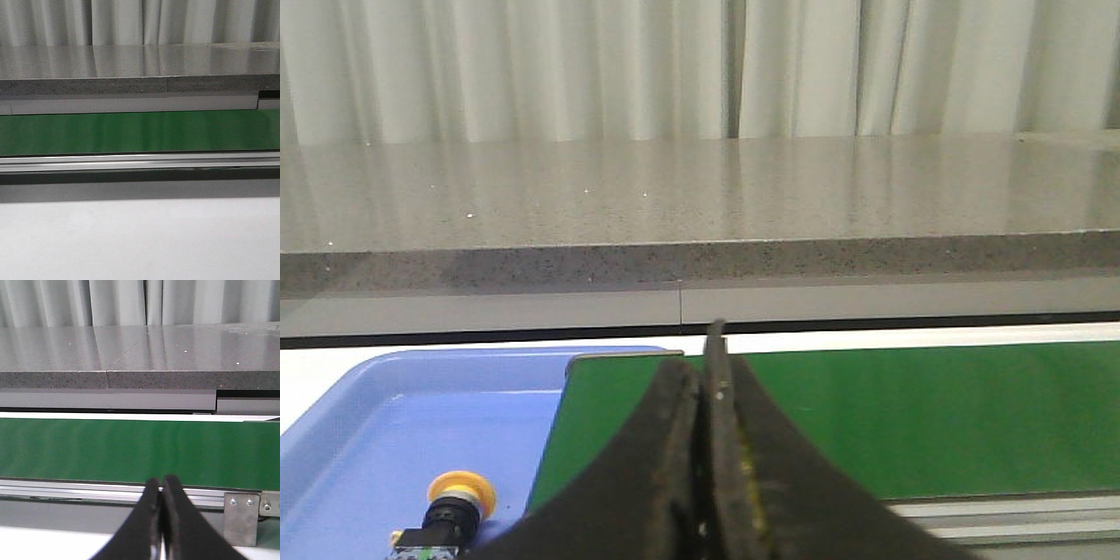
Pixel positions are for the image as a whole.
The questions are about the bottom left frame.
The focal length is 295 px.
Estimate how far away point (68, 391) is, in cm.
62.7
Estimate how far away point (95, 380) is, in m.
0.59
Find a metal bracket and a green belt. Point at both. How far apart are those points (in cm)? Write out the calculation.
Metal bracket: pixel (241, 516), depth ≈ 29.8 cm
Green belt: pixel (138, 452), depth ≈ 36.2 cm
Offset across the image ≈ 12.3 cm
Depth offset = 36.2 - 29.8 = 6.4 cm
Straight-line distance = sqrt(offset across the image^2 + depth offset^2) = sqrt(12.3^2 + 6.4^2) = 13.9 cm
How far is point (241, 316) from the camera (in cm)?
103.4
